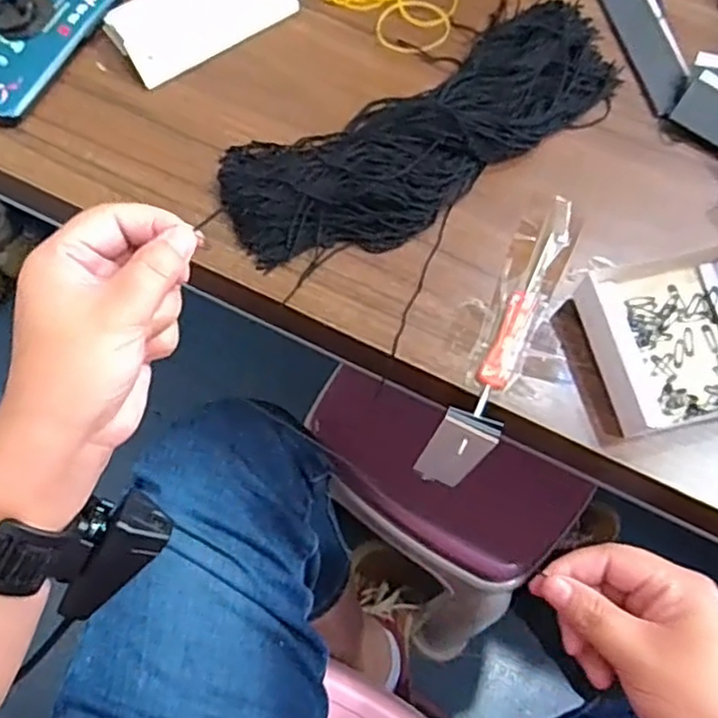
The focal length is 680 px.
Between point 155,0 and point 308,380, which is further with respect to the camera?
point 308,380

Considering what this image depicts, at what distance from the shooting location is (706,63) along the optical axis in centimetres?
47.9

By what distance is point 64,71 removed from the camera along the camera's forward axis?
470 millimetres

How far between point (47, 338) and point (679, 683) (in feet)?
1.035

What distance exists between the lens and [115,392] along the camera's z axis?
290 mm

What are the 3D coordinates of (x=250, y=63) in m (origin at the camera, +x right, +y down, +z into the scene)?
(-0.077, -0.205, 0.484)

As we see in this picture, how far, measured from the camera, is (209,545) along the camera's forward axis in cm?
50.6

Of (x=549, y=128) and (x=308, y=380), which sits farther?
(x=308, y=380)

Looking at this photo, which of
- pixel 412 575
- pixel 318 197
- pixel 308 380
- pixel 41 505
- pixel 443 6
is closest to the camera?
pixel 41 505

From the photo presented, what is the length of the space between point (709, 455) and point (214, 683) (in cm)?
36.4

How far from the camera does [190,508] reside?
1.698ft

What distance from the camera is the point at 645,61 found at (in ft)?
1.642

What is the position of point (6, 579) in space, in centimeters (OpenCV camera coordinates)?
(-15.9, 10.0, 29.7)

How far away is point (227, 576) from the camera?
1.648 feet

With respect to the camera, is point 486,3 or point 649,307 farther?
point 486,3

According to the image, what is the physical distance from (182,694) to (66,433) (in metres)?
0.277

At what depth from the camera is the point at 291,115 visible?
0.474 metres

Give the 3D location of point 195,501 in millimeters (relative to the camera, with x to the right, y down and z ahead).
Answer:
(-128, 112, 522)

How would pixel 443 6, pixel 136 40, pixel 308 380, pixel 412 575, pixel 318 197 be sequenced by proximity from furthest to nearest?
pixel 412 575
pixel 308 380
pixel 443 6
pixel 136 40
pixel 318 197

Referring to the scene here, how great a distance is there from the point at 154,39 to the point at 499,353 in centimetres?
31.3

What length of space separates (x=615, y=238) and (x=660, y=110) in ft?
0.361

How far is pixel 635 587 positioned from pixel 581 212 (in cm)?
23.8

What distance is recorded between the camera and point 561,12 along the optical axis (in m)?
0.488
